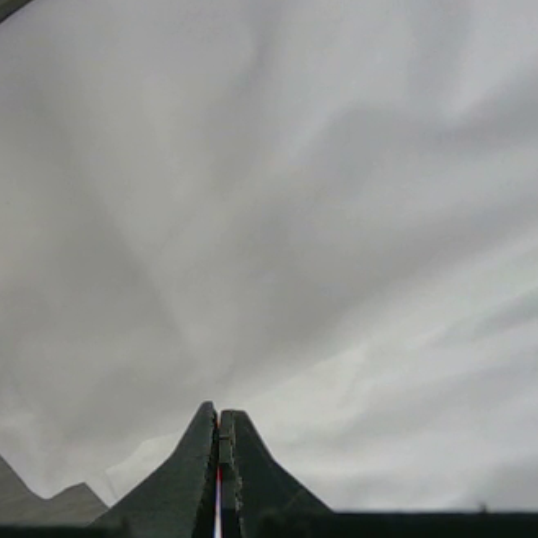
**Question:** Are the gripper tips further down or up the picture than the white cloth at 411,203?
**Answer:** Down.

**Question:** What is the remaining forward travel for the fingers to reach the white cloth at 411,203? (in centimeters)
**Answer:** ~5 centimeters.

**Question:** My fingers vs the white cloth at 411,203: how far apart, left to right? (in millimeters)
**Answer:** 50 millimeters to the right.

